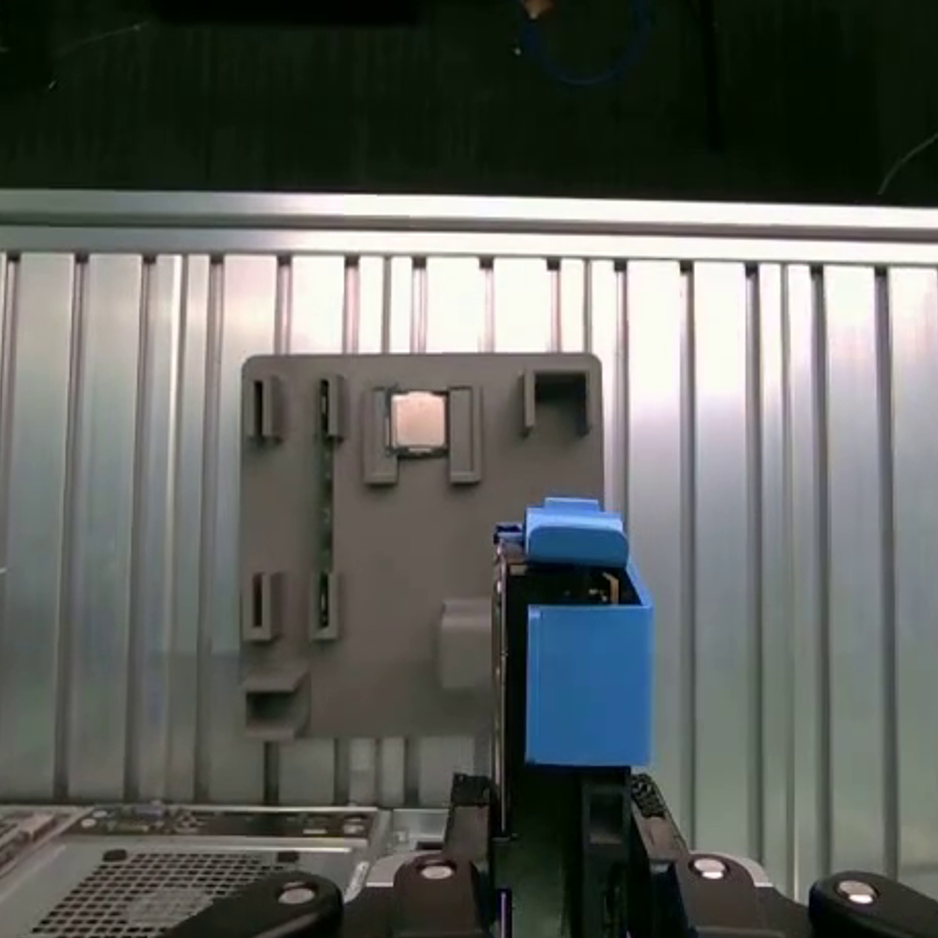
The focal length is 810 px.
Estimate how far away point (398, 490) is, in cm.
45.8
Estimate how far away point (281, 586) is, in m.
0.450
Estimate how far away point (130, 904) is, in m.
0.333
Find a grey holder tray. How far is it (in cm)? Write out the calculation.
Pixel: (381, 461)
Edge pixels: (421, 357), (421, 734)
Span in the image = 734 - 357 = 377 px
Physical span ~ 21.2 cm
Depth = focal length * physical span / span in the image = 810 * 21.2 / 377 = 45.5 cm
